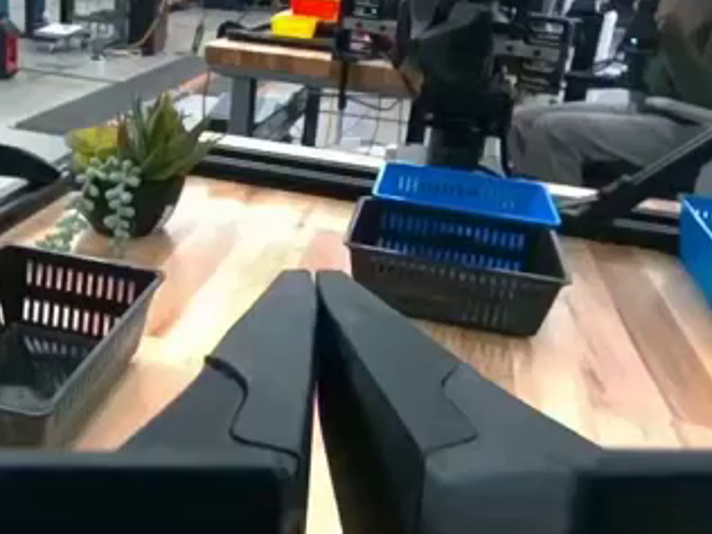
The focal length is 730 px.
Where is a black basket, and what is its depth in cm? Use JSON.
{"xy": [465, 271], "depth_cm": 49.4}
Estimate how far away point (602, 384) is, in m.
0.465
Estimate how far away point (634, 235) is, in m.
0.708
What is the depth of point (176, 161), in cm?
60.6
